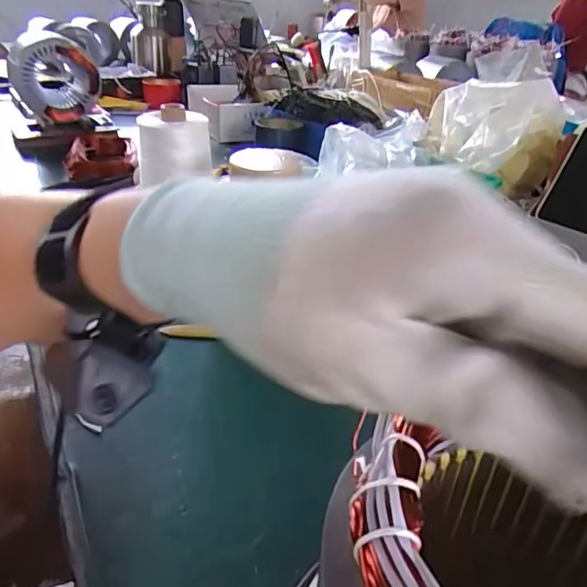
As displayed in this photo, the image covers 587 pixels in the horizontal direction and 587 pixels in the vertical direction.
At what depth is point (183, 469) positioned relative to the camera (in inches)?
15.18

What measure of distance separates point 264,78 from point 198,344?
3.816 feet

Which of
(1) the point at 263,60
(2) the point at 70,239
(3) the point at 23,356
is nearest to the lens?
(2) the point at 70,239

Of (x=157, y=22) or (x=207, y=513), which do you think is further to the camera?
(x=157, y=22)

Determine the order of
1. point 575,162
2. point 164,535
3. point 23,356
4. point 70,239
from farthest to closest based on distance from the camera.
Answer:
point 23,356 → point 575,162 → point 164,535 → point 70,239

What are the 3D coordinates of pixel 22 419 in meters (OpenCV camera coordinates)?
(-0.472, 0.218, 0.893)

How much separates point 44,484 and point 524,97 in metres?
1.084

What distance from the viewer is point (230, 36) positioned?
1.283 m

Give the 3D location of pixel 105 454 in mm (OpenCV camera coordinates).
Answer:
(-143, 122, 390)

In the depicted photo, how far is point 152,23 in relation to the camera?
1468 millimetres

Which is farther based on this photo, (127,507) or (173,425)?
(173,425)

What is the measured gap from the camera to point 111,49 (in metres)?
1.880

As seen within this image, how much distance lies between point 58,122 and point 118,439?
85.1 cm

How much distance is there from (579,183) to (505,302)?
0.672m

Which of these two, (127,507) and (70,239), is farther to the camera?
(127,507)

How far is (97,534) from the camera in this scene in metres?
0.336

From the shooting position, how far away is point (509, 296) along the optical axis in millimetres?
113

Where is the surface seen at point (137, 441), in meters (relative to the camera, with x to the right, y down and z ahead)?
(-0.123, 0.116, 0.405)

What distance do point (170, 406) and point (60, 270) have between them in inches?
9.62

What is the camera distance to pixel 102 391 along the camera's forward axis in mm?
208

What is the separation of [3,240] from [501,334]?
251 mm

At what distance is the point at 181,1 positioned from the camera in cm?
158.1

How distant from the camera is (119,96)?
4.371 feet
